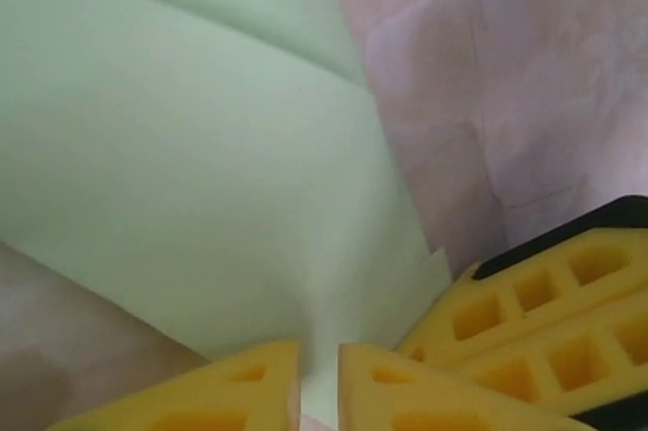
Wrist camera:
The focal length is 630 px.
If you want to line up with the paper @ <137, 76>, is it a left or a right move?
left
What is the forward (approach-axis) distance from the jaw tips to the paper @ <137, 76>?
10 mm
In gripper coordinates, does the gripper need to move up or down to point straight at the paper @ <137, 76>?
up
